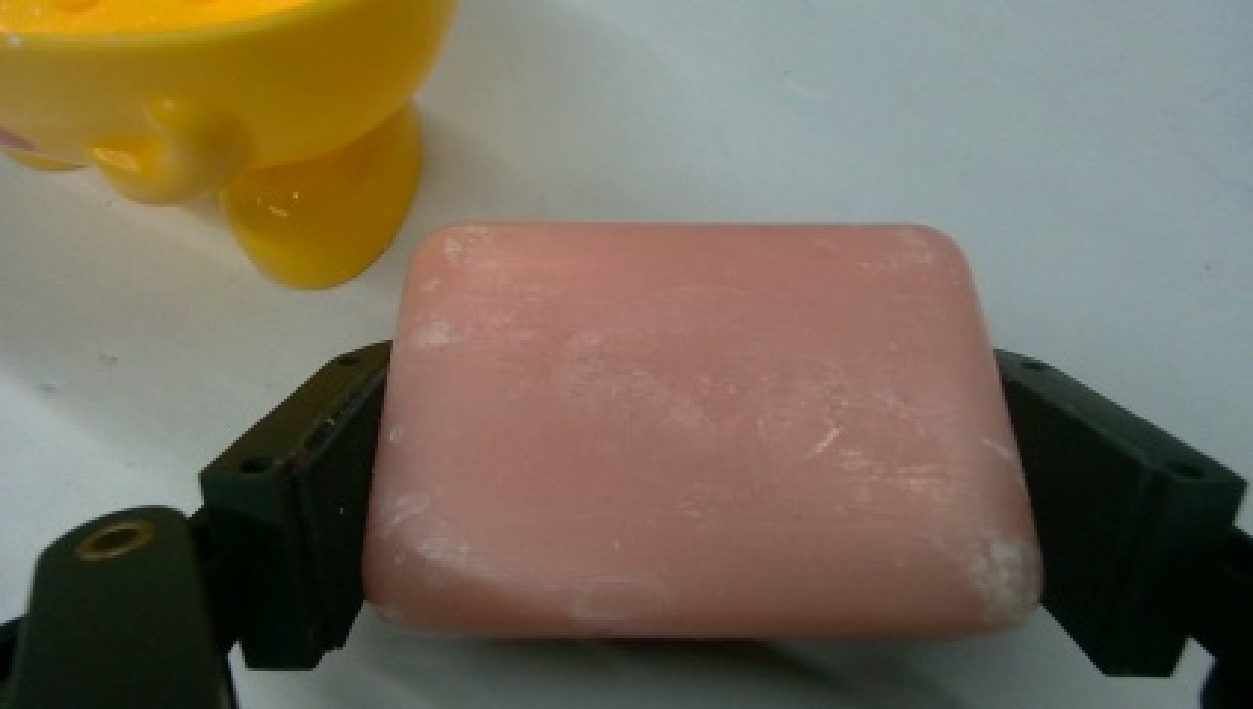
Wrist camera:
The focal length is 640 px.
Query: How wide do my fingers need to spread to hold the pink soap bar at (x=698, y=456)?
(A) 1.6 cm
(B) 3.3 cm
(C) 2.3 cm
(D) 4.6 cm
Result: (D)
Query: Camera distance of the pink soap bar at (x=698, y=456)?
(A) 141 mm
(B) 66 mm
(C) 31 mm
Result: (B)
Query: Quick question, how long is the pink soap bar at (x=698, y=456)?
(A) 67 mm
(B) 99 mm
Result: (A)
